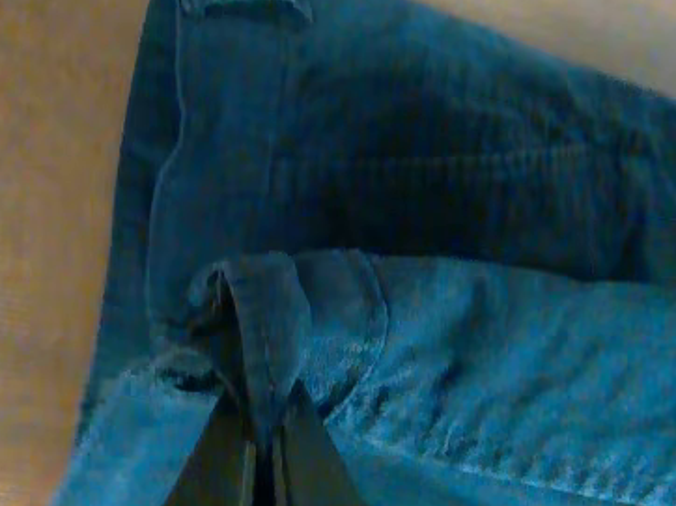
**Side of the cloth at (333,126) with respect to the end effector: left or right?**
right

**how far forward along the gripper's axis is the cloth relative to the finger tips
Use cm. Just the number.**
16.6

